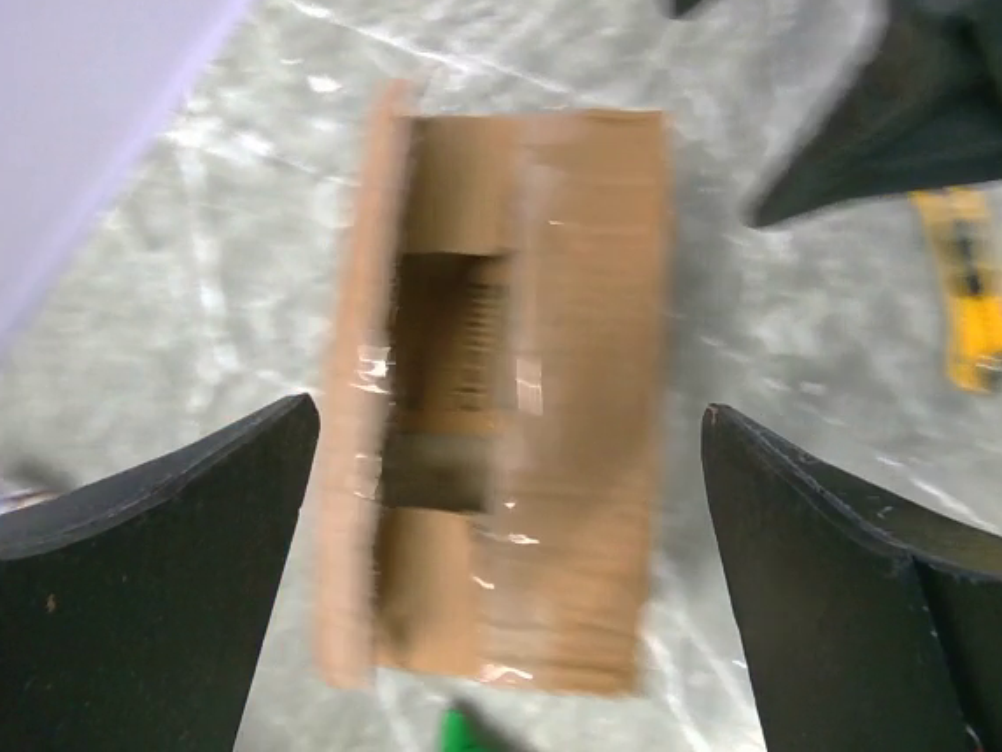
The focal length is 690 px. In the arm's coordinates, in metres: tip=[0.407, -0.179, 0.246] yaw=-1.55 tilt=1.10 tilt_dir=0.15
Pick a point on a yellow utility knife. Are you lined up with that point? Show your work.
Yellow utility knife: pixel (988, 340)
Going straight down, the gripper lands at: (581, 439)
Offset right in the picture ≈ 0.175 m
Offset up in the picture ≈ 0.054 m
Picture right, in the arm's axes = (cos(yaw), sin(yaw)) = (cos(-1.55), sin(-1.55)) = (0.021, -1.000)
Picture up, in the arm's axes = (-sin(yaw), cos(yaw)) = (1.000, 0.021)
Move = offset right × picture right + offset up × picture up = 0.175 × (0.021, -1.000) + 0.054 × (1.000, 0.021) = (0.058, -0.174) m
Goal = tip + move = (0.407, -0.179) + (0.058, -0.174) = (0.465, -0.353) m
Length of the move = √(0.058² + (-0.174)²) = 0.183 m
Lined up (within 0.02 m)? 0.183 ≥ 0.02, so no
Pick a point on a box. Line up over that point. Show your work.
Box: pixel (459, 297)
Going straight down, the gripper lands at: (581, 439)
Offset right in the picture ≈ -0.058 m
Offset up in the picture ≈ 0.061 m
Picture right, in the arm's axes = (cos(yaw), sin(yaw)) = (cos(-1.55), sin(-1.55)) = (0.021, -1.000)
Picture up, in the arm's axes = (-sin(yaw), cos(yaw)) = (1.000, 0.021)
Move = offset right × picture right + offset up × picture up = -0.058 × (0.021, -1.000) + 0.061 × (1.000, 0.021) = (0.060, 0.059) m
Goal = tip + move = (0.407, -0.179) + (0.060, 0.059) = (0.467, -0.120) m
Length of the move = √(0.060² + 0.059²) = 0.084 m
Lined up before moving (within 0.02 m)? 0.084 ≥ 0.02, so no
